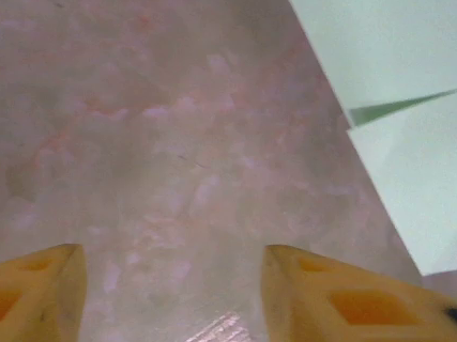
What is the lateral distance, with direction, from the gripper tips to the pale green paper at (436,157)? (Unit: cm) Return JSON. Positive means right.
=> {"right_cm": 12.4}
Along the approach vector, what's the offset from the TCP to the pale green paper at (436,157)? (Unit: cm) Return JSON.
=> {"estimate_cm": 9.5}
